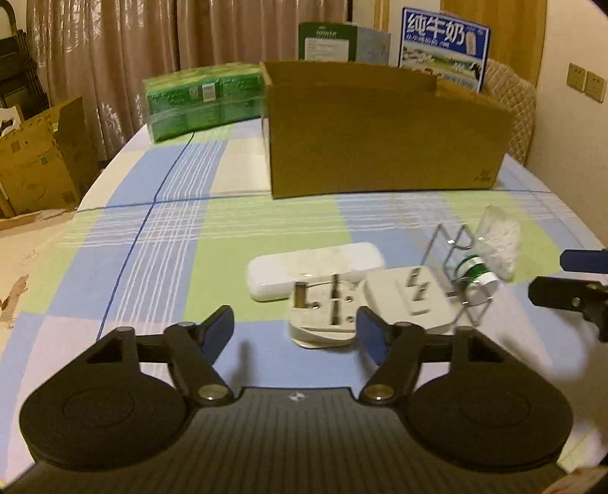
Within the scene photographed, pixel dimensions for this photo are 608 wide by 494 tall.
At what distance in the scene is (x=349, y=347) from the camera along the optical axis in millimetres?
183

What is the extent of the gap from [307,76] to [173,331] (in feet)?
1.447

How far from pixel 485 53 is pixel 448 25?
110mm

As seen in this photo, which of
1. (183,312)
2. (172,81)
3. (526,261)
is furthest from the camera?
(172,81)

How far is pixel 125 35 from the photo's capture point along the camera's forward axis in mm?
974

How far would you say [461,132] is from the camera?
28.4cm

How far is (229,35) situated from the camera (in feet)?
3.747

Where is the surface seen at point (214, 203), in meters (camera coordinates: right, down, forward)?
(-0.094, -0.044, 0.313)

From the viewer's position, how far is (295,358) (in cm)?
17.6

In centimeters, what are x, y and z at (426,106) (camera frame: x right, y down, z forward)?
(14.0, -14.7, 25.8)

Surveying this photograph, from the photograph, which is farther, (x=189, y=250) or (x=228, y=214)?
(x=228, y=214)

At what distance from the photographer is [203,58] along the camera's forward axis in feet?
3.839

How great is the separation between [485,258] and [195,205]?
12.38 inches

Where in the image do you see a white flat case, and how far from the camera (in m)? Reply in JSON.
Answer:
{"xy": [315, 266], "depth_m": 0.220}

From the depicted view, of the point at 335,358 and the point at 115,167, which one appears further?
the point at 115,167

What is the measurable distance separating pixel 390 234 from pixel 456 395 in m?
0.236

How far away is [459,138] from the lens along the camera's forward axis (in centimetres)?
29.1

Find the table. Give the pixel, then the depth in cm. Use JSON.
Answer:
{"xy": [159, 266], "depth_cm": 23.7}

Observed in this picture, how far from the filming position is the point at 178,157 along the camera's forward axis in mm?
403
